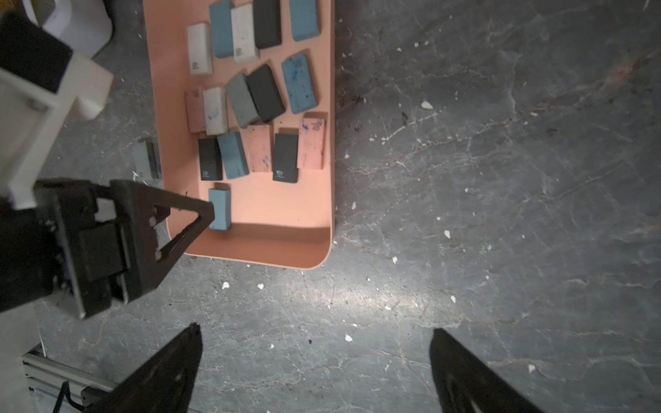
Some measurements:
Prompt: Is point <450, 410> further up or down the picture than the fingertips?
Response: In the picture, point <450, 410> appears further down.

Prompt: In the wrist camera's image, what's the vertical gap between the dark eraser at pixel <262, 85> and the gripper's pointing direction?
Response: Around 3 inches up, I think.

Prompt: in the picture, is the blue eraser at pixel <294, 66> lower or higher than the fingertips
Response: In the picture, the blue eraser at pixel <294, 66> appears higher than the fingertips.

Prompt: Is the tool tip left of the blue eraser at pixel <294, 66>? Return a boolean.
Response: False

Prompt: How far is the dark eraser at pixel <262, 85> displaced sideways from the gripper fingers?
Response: It's 2 inches to the left.

